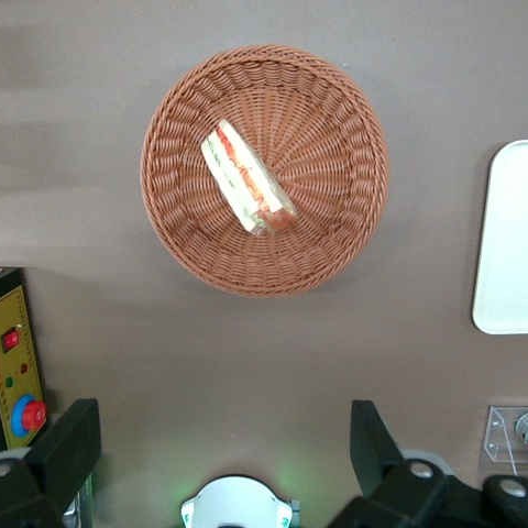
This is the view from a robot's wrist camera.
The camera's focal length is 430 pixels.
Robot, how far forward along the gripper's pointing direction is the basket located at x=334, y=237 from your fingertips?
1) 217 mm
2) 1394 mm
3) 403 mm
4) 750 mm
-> 3) 403 mm
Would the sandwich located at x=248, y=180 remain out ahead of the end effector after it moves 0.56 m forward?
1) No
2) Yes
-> 1) No
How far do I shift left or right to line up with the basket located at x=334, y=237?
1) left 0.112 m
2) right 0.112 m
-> 2) right 0.112 m
